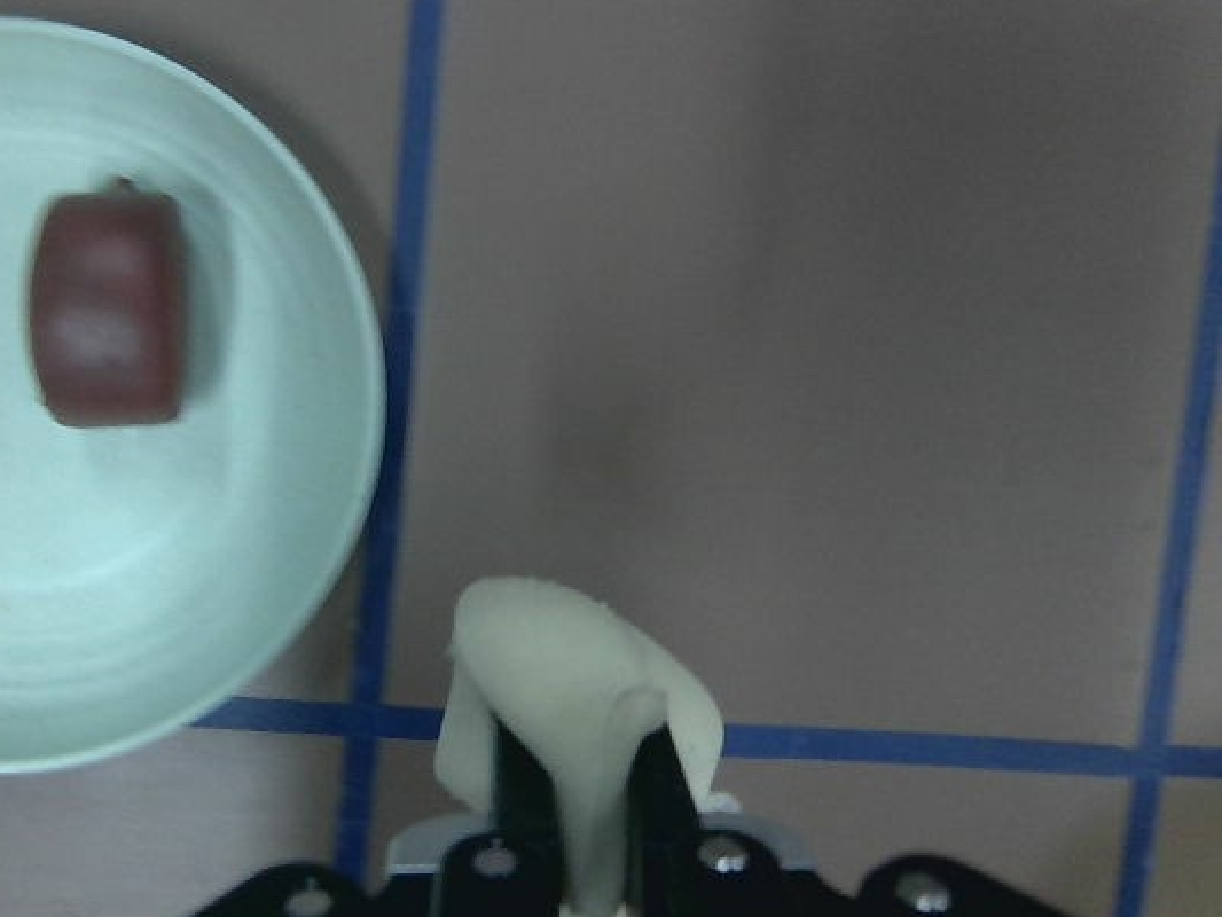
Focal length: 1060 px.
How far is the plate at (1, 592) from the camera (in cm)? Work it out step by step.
Real span ≈ 19.5 cm
Edge pixels: (69, 26), (69, 764)
Apparent span = 764 - 26 = 738 px
Distance = focal length * real span / apparent span = 1060 * 19.5 / 738 = 28.0 cm
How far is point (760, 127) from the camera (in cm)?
30.7
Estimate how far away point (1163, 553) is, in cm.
32.0
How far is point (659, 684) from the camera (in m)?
0.165
